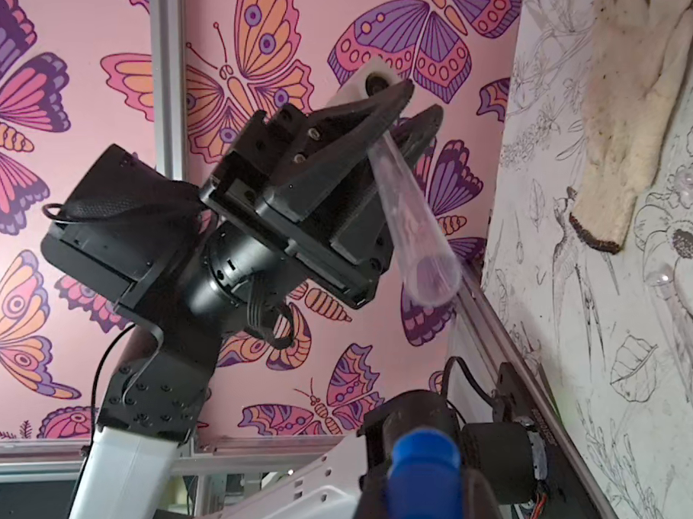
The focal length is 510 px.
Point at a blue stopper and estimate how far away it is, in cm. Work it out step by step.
Pixel: (424, 514)
Edge pixels: (387, 505), (462, 504)
Size in the image = sqrt((462 - 387)^2 + (505 - 504)^2) = 75 px
Physical size ≈ 1.2 cm
Distance = focal length * physical size / size in the image = 510 * 1.2 / 75 = 8.2 cm
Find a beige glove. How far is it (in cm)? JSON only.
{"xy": [648, 86], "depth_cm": 31.6}
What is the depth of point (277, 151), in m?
0.27
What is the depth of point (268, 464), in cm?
77.3
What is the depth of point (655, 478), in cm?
31.5
